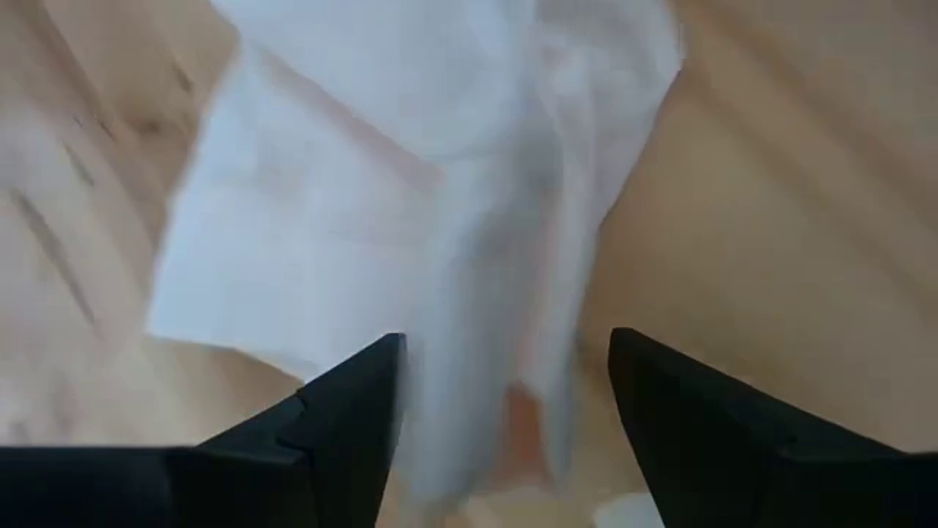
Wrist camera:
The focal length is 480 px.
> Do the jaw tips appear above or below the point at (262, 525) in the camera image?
above
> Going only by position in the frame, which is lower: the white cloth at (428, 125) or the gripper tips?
the gripper tips
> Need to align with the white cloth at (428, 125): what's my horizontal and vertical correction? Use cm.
left: 2.3 / up: 4.7
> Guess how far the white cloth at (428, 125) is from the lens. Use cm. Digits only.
14.0
